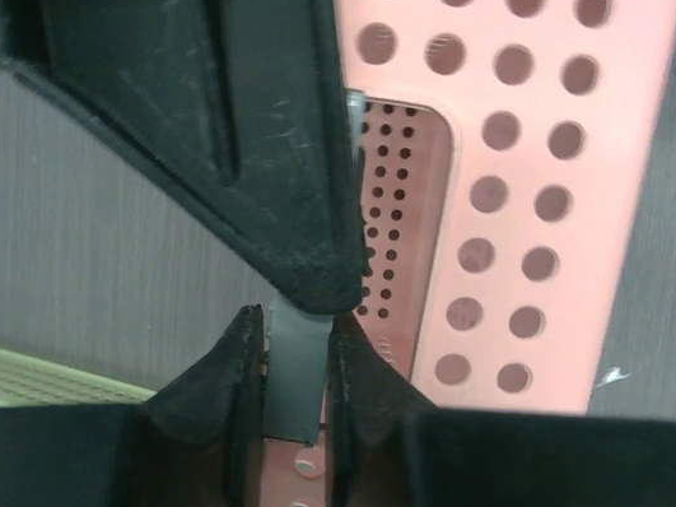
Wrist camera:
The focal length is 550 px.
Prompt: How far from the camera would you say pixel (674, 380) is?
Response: 35.9 centimeters

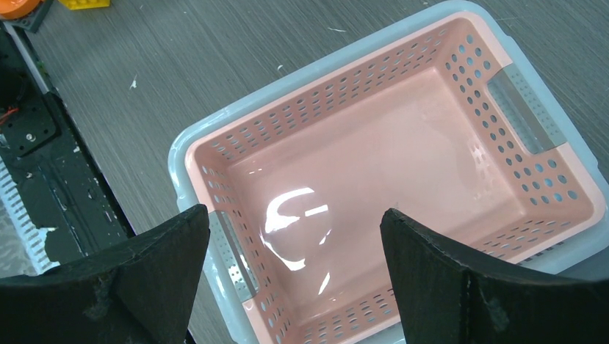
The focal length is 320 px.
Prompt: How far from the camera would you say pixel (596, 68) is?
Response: 39.4 centimeters

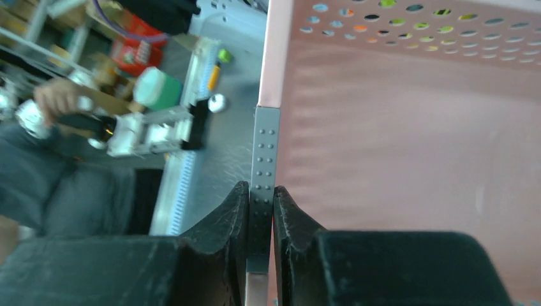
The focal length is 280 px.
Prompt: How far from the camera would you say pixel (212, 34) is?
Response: 41.6 centimeters

